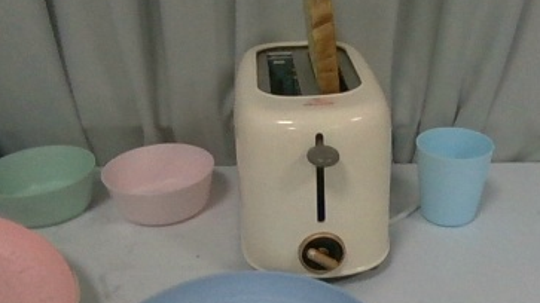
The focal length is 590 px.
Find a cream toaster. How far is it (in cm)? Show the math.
Pixel: (313, 149)
Opposite edges: (237, 159), (390, 159)
Apparent size = 390 - 237 = 153 px
Real size ≈ 12.7 cm
Depth = focal length × real size / apparent size = 590 × 12.7 / 153 = 49.0 cm
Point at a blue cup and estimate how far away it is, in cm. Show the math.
Pixel: (458, 190)
Opposite edges: (455, 128), (455, 226)
Apparent size = 226 - 128 = 98 px
Real size ≈ 10.5 cm
Depth = focal length × real size / apparent size = 590 × 10.5 / 98 = 63.2 cm
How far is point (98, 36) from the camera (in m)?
0.642
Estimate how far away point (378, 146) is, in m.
0.479
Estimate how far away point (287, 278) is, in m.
0.503
